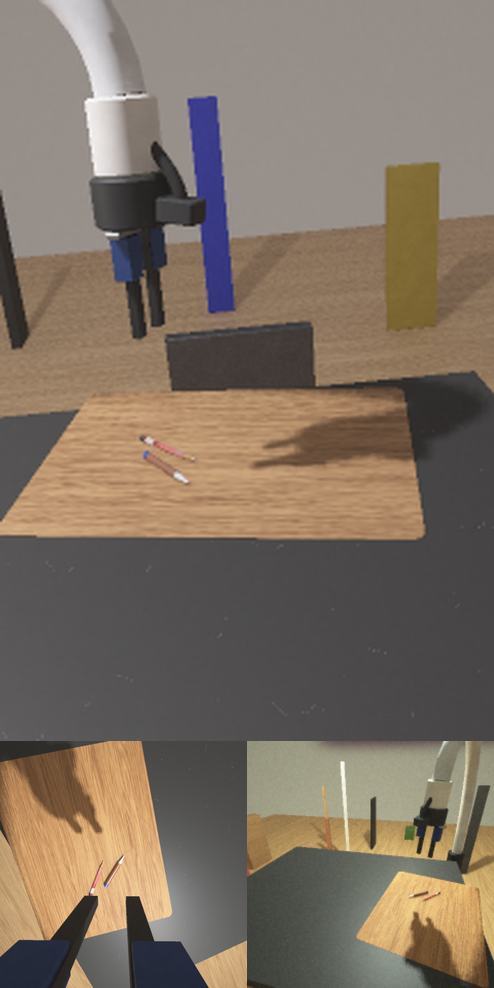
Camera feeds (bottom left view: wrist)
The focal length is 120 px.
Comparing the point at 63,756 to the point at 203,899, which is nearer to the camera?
the point at 63,756

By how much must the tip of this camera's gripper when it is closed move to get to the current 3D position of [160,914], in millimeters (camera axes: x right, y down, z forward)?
(113, 100, 197)

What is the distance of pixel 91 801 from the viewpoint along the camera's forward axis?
0.885 feet

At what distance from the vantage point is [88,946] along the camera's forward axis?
0.316m

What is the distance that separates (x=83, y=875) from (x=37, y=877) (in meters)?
0.108

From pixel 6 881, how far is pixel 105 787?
4.402 feet

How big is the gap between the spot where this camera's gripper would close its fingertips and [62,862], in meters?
0.214

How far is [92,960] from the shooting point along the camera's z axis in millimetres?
322

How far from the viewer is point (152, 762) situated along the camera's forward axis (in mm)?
269

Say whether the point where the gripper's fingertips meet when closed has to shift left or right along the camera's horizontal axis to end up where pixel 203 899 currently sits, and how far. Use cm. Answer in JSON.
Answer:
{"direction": "right", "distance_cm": 23.2}

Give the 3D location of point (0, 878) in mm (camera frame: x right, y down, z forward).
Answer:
(-1113, 130, 1062)

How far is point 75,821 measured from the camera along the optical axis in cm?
27.3

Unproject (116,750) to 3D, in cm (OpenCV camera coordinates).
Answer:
(-1.4, -25.2, 26.0)

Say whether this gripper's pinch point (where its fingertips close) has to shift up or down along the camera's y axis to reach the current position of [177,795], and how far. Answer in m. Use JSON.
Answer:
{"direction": "up", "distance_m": 0.204}

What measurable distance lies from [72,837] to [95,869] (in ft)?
0.300

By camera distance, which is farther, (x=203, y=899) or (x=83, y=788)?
(x=203, y=899)

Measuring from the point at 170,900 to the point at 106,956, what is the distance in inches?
9.16

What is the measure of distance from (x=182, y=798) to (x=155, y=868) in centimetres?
18.1

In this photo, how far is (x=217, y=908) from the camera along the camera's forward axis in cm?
32.9

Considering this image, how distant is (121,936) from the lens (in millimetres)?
319

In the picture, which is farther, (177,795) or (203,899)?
(203,899)

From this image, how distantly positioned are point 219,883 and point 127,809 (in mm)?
313

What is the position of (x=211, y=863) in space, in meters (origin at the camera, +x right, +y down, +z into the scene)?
(0.232, -0.002, 0.311)

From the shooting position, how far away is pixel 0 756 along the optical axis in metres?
0.246

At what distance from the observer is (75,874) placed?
28.8 cm
